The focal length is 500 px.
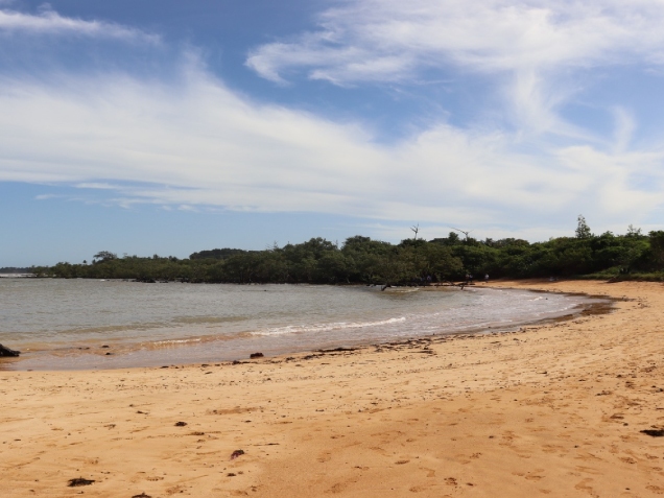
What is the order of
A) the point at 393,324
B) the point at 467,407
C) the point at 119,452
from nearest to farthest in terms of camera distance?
1. the point at 119,452
2. the point at 467,407
3. the point at 393,324

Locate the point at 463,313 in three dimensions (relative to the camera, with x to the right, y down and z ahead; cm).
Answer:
(685, 340, 2616)

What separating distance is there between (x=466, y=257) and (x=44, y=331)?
195 ft

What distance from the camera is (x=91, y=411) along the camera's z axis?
7.33 m

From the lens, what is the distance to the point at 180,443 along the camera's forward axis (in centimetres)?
570

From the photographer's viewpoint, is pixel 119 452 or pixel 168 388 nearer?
pixel 119 452

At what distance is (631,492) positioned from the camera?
13.6ft

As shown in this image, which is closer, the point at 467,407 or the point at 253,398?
the point at 467,407

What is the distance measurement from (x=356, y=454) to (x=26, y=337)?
18.5 metres

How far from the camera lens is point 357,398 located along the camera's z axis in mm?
7762

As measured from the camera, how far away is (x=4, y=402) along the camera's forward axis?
8073 mm

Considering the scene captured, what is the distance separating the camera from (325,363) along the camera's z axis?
39.4ft

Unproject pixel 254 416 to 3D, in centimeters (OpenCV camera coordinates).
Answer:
(-108, 233, 694)

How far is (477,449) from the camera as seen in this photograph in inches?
204

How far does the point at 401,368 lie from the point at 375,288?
173 ft

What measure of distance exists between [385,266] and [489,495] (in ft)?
202

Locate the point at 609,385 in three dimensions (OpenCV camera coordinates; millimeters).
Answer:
(4112, 2033, 7450)

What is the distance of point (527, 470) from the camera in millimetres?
4612

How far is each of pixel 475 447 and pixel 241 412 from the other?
3.39m

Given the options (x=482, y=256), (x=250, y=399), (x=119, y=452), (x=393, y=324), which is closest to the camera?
(x=119, y=452)

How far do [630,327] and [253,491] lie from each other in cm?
1450

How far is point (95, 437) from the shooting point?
19.4 ft

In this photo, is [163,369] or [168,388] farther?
[163,369]
